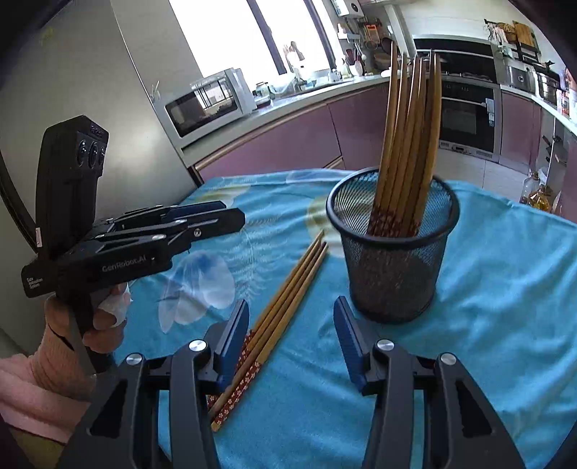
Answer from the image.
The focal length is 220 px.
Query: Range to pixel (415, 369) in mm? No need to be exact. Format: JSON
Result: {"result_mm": 66}
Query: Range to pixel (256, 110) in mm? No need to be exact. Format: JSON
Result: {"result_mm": 933}
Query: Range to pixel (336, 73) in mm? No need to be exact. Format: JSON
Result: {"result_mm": 1555}
